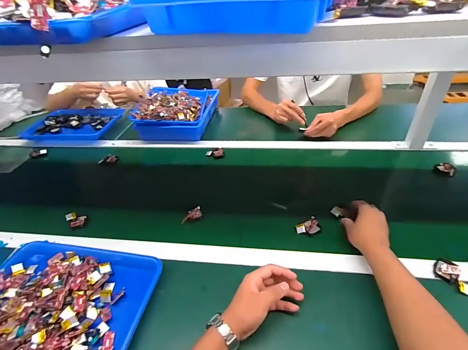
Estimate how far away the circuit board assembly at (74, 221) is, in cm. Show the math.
Endpoints: (65, 219), (87, 219)
Real size ~ 5.6 cm
Apparent size = 87 - 65 = 22 px
Focal length ~ 270 px
Depth = focal length * real size / apparent size = 270 * 5.6 / 22 = 68.7 cm
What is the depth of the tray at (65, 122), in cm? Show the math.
Endpoints: (19, 137), (124, 110)
Real size ~ 42.2 cm
Apparent size = sqrt((124 - 19)**2 + (137 - 110)**2) = 108 px
Depth = focal length * real size / apparent size = 270 * 42.2 / 108 = 105.5 cm
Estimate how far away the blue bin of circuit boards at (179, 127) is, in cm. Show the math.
Endpoints: (130, 115), (212, 117)
Real size ~ 31.2 cm
Apparent size = sqrt((212 - 130)**2 + (117 - 115)**2) = 82 px
Depth = focal length * real size / apparent size = 270 * 31.2 / 82 = 102.7 cm
